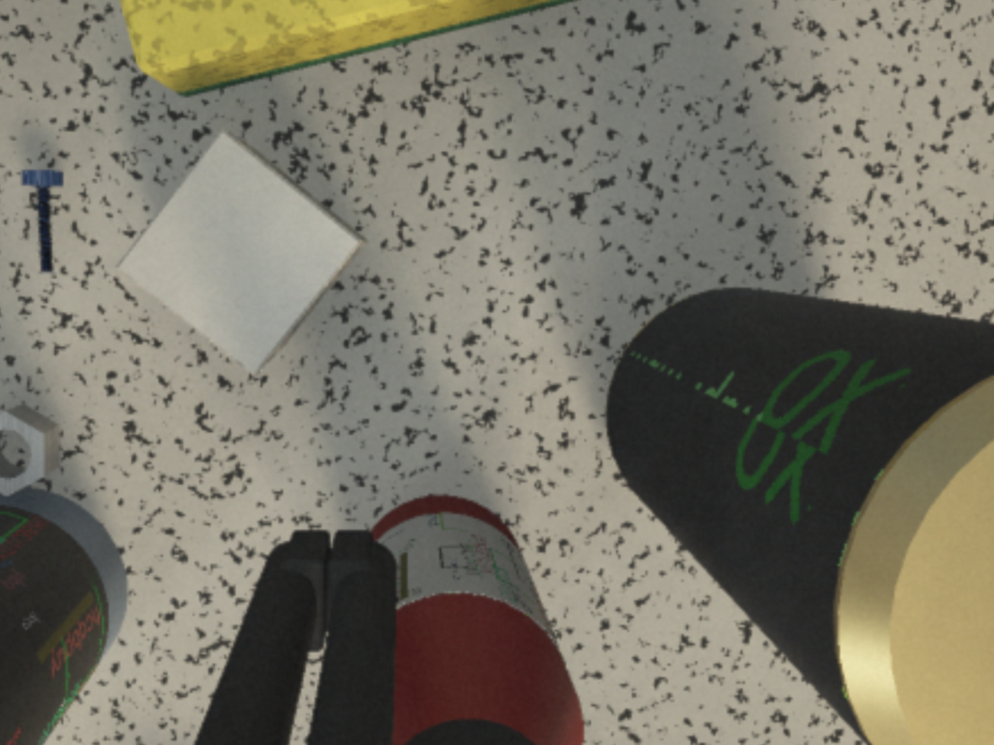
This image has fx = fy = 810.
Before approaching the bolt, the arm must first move 77 mm to the left and 69 mm up.
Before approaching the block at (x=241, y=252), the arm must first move 21 mm to the left and 61 mm up.
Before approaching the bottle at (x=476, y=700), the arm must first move 26 mm to the right and 11 mm down.
